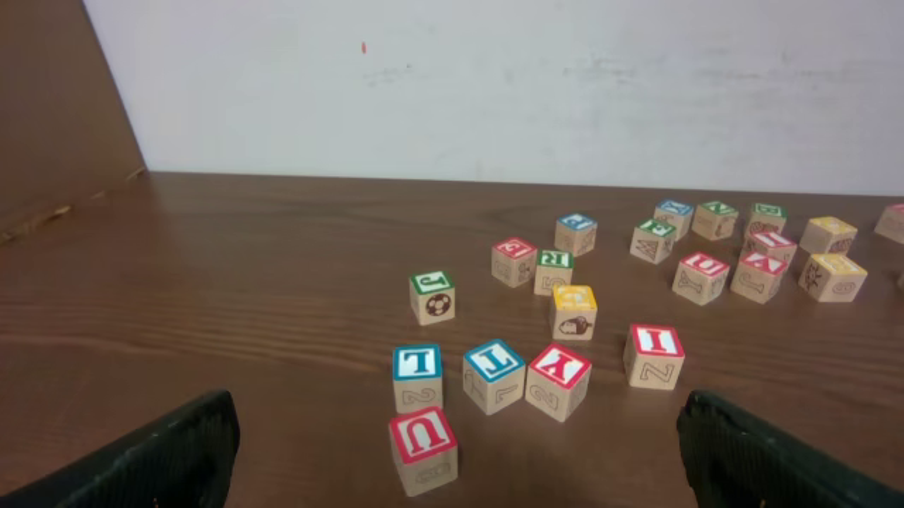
Question: relative position of the cube at <421, 438> wrt fingertips in gripper coords
I need it in inches. Answer in a sentence.
Answer: It needs 0.7 inches to the left, 4.9 inches down and 4.2 inches forward.

Question: Do we move right or left to line up with the block at <560, 367>? Tell me briefly.
Answer: From what I can see, right.

Question: Along the direction of approach, how far does the block at <560, 367> lie ahead of the tips in inches? Tell me briefly.
Answer: 6.2 inches from the fingertips.

